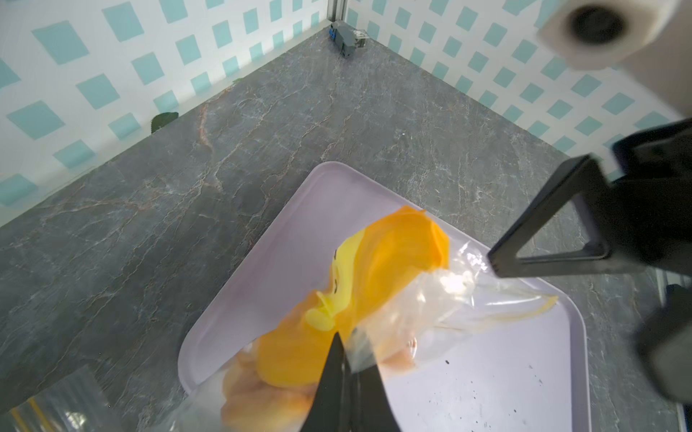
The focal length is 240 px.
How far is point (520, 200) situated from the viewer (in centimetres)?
38.9

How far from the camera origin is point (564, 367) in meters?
0.274

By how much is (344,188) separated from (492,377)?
10.11 inches

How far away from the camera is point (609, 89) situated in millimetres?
417

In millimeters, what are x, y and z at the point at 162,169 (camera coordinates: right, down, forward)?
(-222, -45, 287)

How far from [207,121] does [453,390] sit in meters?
0.421

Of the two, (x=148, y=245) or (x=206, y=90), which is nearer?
(x=148, y=245)

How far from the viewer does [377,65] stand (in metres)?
0.481

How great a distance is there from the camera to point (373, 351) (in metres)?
0.079

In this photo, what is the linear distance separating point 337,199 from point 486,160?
28.0cm

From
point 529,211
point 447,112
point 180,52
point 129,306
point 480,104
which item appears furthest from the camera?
point 480,104

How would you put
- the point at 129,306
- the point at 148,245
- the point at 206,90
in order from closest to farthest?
the point at 129,306 → the point at 148,245 → the point at 206,90

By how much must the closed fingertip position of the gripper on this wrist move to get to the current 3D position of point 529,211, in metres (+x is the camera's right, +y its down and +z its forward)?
(0.100, -0.049, 0.039)

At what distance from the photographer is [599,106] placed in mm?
439

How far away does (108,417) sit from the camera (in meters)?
0.185

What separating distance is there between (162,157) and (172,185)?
0.042 metres

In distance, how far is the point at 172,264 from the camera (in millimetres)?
243

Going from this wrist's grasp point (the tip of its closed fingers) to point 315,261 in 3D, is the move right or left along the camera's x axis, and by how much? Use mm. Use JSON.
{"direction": "left", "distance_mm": 38}

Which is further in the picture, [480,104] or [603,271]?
[480,104]

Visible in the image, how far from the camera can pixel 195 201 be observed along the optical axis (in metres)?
0.277

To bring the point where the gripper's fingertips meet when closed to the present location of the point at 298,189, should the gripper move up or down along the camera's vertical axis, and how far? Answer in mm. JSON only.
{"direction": "up", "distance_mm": 75}

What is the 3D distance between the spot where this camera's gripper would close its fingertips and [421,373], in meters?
0.194

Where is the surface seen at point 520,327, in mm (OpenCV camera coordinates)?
(201, 131, 285)

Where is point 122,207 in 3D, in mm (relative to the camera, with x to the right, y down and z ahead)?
(-243, -1, 258)

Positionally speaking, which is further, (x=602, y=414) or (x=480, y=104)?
(x=480, y=104)

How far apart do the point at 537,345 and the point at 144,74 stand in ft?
1.862

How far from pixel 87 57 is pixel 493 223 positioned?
523 millimetres
